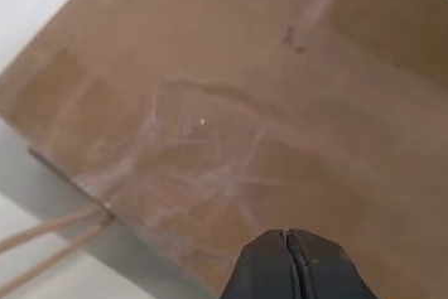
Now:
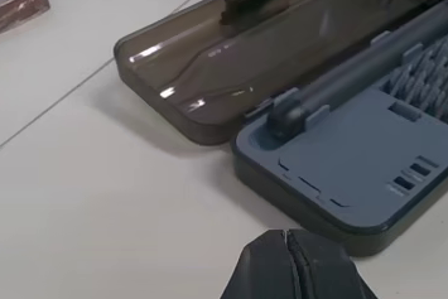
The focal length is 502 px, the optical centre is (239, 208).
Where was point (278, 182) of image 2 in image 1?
hidden
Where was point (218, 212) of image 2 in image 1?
hidden
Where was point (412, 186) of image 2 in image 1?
hidden
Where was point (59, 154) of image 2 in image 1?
hidden
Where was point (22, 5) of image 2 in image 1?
out of view
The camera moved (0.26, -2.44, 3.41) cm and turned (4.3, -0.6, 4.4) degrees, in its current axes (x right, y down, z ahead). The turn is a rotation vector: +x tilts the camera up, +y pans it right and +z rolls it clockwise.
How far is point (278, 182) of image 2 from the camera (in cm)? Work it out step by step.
Same point in image 1: hidden, so can't triangulate
Depth by eye ≈ 20.1 cm
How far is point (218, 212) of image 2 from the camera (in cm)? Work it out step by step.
Same point in image 1: hidden, so can't triangulate
Depth by eye ≈ 21.2 cm
